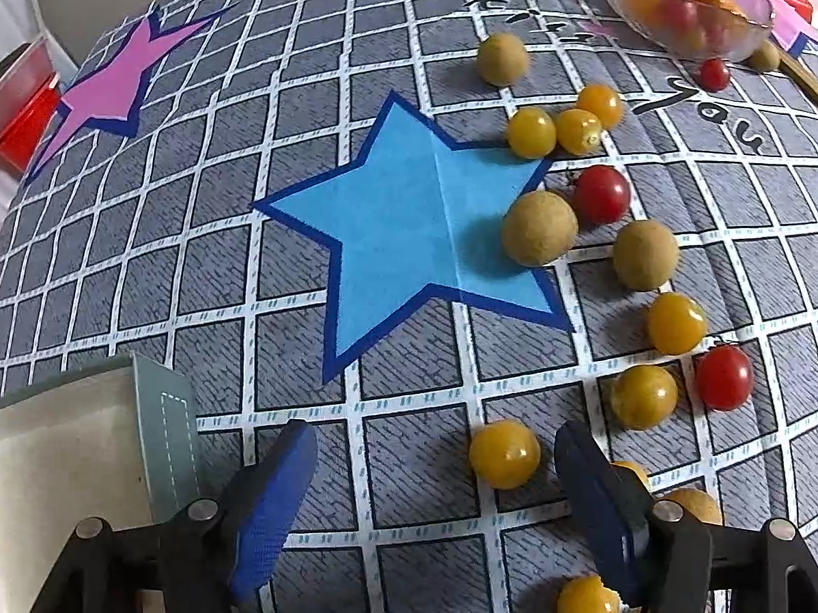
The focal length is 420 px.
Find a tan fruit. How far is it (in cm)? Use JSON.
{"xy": [502, 63], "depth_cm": 16.8}
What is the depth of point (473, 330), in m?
0.141
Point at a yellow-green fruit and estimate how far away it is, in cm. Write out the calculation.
Location: (540, 223)
Opposite edges: (521, 196), (553, 259)
Span in pixels = √((553 − 521)² + (259 − 196)²) = 71 px
Actual span ≈ 2.4 cm
Depth = focal length × actual span ÷ span in pixels = 420 × 2.4 ÷ 71 = 14.2 cm
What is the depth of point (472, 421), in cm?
13.1
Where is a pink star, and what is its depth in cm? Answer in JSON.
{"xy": [104, 100], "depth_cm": 23.3}
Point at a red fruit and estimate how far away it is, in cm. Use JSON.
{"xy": [601, 192], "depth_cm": 13.8}
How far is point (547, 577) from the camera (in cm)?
11.1
